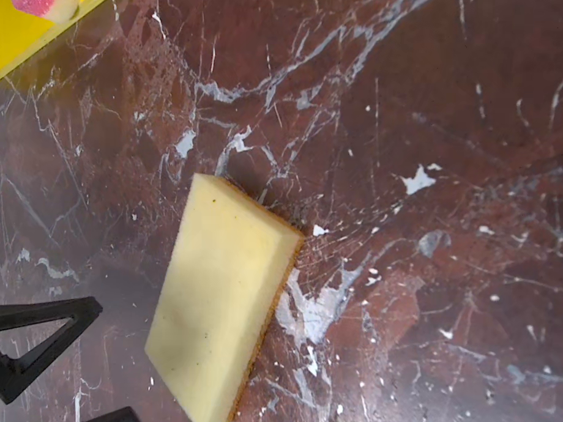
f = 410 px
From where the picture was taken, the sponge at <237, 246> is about 21 cm away.
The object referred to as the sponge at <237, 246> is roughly 12 cm long.
